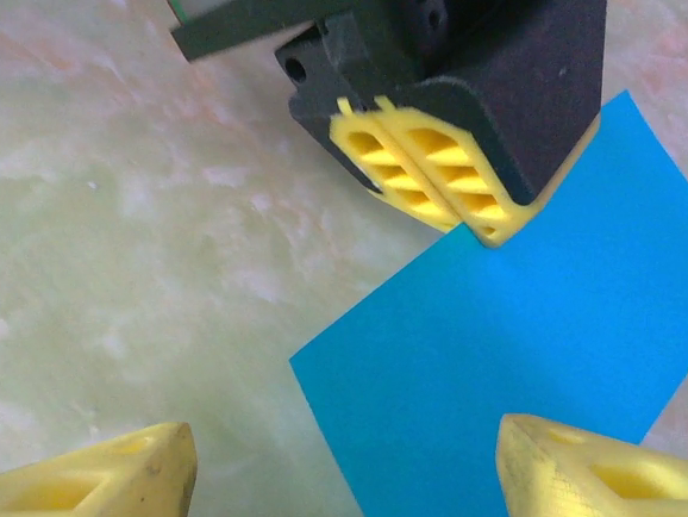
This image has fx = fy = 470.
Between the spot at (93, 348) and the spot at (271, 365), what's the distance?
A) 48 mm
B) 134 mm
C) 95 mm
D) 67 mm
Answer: A)
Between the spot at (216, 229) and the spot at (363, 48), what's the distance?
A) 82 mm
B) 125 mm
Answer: A)
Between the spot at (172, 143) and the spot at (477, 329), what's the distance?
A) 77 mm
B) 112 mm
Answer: B)
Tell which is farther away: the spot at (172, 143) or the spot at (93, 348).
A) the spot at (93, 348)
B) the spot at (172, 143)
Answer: B)
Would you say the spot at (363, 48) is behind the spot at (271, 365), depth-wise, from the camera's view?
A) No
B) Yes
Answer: A)
